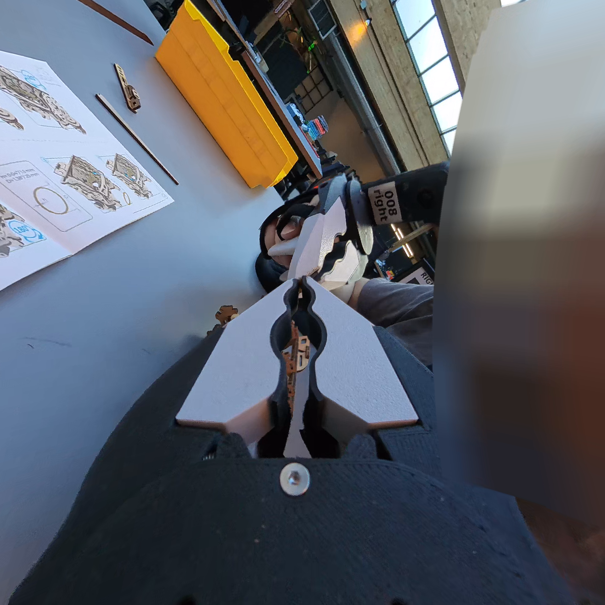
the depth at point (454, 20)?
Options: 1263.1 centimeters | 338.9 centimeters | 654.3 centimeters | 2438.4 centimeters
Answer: 338.9 centimeters
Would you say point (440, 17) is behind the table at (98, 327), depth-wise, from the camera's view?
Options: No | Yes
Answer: Yes
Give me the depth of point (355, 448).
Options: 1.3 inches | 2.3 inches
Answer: 2.3 inches
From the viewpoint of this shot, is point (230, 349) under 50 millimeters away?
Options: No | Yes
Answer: No
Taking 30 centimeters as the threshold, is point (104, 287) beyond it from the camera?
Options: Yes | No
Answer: No
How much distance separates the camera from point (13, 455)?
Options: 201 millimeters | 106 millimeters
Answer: 106 millimeters
